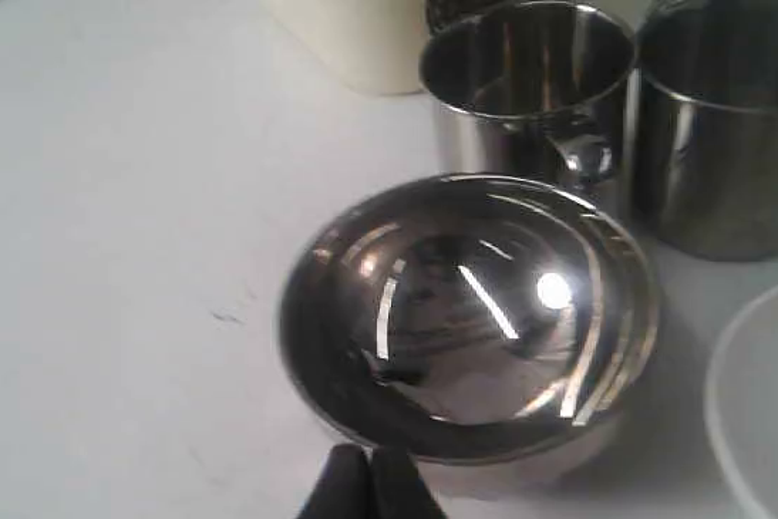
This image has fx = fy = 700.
**Question:** If the camera had to dodge the white plate at <761, 383>, which way should it dodge, right or left?
Options: left | right
**Answer:** left

**Question:** Suppose two grippers wait at opposite side edges of the image. Which one, right or left, has the shorter reach to the white plate at <761, 383>?
Options: right | left
**Answer:** right

